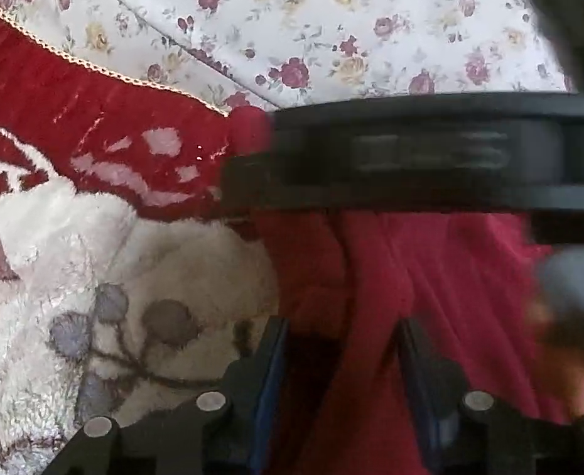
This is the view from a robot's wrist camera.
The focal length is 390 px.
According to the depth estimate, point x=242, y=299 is 7.7 inches from the camera.
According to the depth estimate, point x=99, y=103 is 10.1 inches from the camera.
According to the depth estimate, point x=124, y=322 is 6.5 inches from the camera.
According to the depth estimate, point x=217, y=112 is 12.0 inches from the camera.
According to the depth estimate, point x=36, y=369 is 5.1 inches from the camera.
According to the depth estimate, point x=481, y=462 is 2.3 inches from the camera.
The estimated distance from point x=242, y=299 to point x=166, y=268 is 1.7 inches.
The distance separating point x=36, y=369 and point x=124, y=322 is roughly 1.9 inches.
